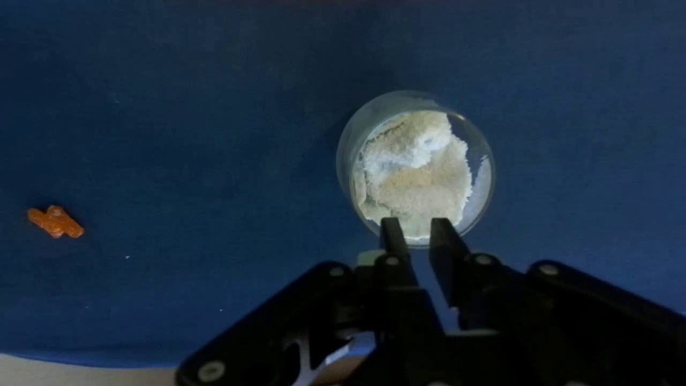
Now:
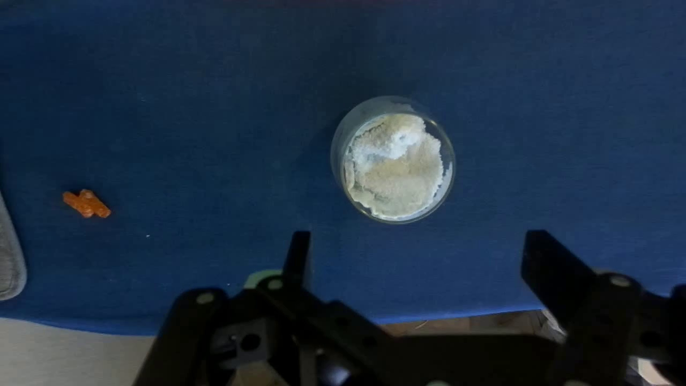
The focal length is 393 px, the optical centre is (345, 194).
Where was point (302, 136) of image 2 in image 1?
[302, 141]
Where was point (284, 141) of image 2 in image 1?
[282, 146]
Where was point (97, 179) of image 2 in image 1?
[67, 194]
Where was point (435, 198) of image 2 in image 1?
[466, 214]
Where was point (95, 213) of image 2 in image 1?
[65, 233]
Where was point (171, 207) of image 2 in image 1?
[153, 224]
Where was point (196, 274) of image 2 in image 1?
[184, 300]
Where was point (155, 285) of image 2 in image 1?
[137, 313]
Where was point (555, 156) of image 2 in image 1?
[600, 160]
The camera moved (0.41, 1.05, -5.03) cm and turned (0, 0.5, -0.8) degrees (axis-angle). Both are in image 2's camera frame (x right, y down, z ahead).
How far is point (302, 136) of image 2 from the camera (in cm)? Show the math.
Same point in image 1: (302, 141)
Lens distortion: small
Corrected for the turn = (302, 141) rotated by (0, -0.5, 0.8) degrees = (299, 140)
Shift in y = 140 − 136 = 4 px, too small to triangulate
Estimated depth ≈ 34.7 cm
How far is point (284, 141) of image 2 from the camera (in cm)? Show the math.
Same point in image 1: (282, 146)
Lens distortion: small
Corrected for the turn = (282, 146) rotated by (0, -0.5, 0.8) degrees = (279, 145)
Shift in x = 279 − 284 = -5 px, too small to triangulate
Estimated depth ≈ 34.8 cm
